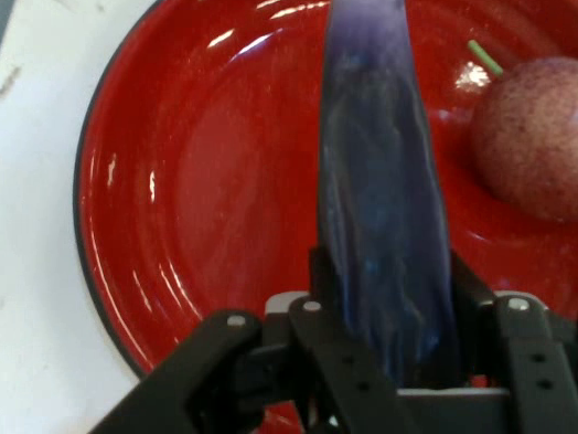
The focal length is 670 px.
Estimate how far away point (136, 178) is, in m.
0.298
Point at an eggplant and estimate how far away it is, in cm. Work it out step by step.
Position in the image: (384, 234)
Edges: (320, 158), (430, 146)
Size in pixels = sqrt((430 - 320)^2 + (158 - 146)^2) = 111 px
Real size: about 2.8 cm
Depth = focal length * real size / size in pixels = 670 * 2.8 / 111 = 16.9 cm
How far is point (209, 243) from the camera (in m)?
0.297
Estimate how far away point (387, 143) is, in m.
0.168
